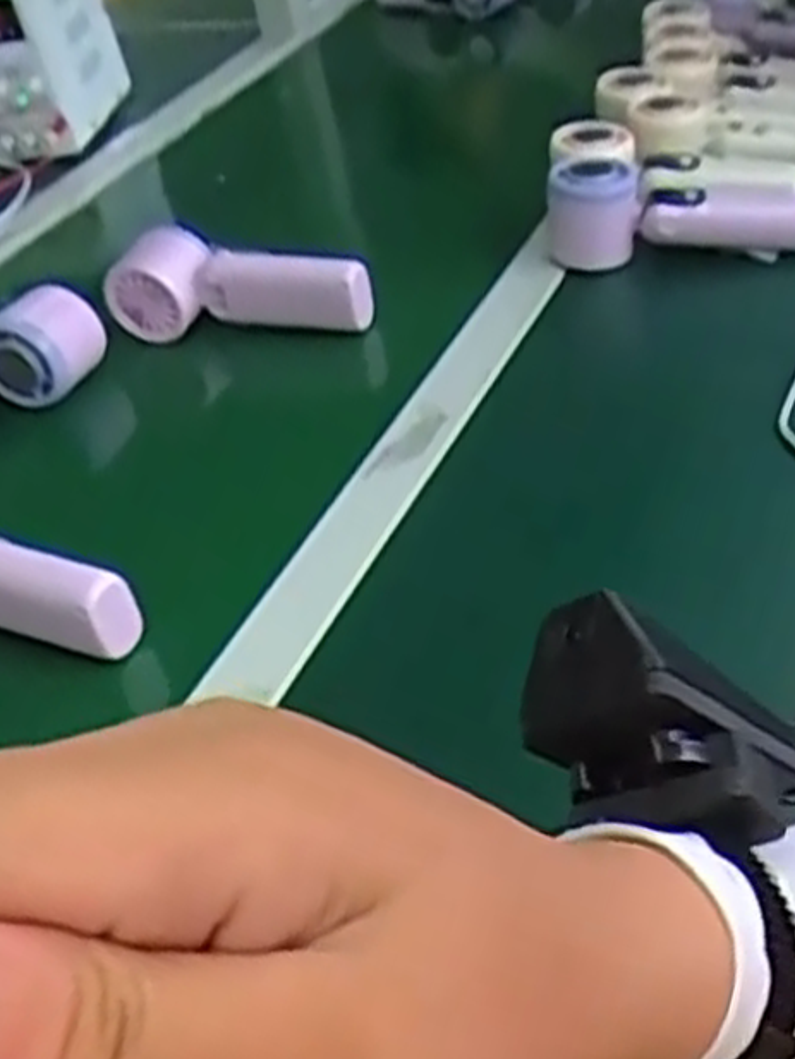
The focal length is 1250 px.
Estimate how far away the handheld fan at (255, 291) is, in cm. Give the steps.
Edge pixels: (103, 289), (369, 274)
Actual span ≈ 17.3 cm
Apparent span = √((369 - 103)² + (289 - 274)²) = 266 px
Distance from the camera = focal length · actual span / apparent span = 1250 · 17.3 / 266 = 81.3 cm
